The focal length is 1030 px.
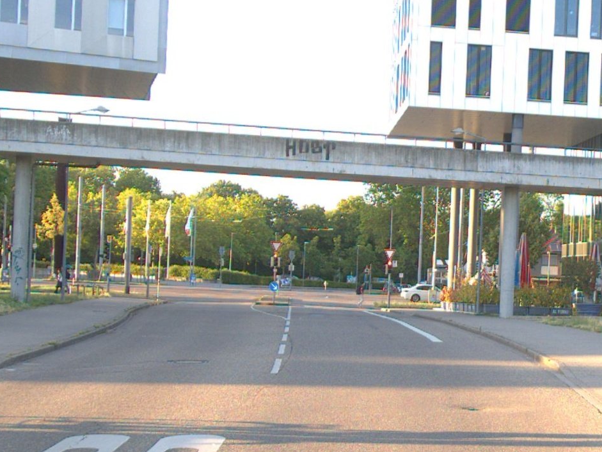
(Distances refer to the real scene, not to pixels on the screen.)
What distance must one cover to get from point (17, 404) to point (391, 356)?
9.56 meters

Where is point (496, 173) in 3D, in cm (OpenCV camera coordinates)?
(834, -218, 4367)

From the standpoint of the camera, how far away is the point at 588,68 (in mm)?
55397

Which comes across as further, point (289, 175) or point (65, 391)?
point (289, 175)

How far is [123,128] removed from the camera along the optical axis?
43555mm

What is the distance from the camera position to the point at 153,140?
43.6 m

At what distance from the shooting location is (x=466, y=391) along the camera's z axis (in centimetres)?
1409

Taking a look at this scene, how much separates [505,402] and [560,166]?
32216 millimetres

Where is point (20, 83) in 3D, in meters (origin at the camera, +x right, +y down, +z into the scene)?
(-16.78, -8.16, 65.29)

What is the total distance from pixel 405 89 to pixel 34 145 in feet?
70.3

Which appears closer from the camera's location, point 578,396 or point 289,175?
point 578,396

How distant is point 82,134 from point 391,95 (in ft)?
93.6

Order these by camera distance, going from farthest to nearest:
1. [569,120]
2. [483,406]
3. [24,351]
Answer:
[569,120] → [24,351] → [483,406]

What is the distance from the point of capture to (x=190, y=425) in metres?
10.7

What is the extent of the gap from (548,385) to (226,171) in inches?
1245

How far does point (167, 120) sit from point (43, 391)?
99.6 ft

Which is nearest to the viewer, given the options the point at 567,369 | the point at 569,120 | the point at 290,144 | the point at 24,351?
the point at 567,369

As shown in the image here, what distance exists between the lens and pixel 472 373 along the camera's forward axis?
16.8 meters

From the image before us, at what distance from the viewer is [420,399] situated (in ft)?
43.1

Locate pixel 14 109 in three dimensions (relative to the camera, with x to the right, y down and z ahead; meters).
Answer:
(-11.49, -4.47, 43.72)

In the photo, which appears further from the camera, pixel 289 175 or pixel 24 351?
pixel 289 175

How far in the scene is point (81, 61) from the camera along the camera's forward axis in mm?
57920

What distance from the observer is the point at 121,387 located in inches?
579
